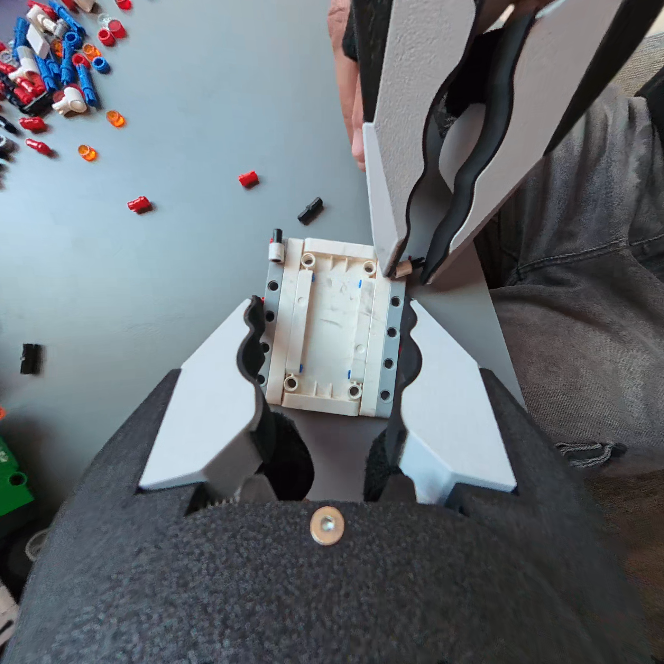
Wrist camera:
(1) From this vantage point, how far off is the surface at (410, 398)?
Solution: 8.0 centimeters.
(2) What is the distance between the camera and the surface at (564, 179)?
Solution: Roughly 29.2 centimeters from the viewpoint.
(3) How far away from the viewer does the surface at (22, 559) sit?
Solution: I'd say 11.5 centimeters.
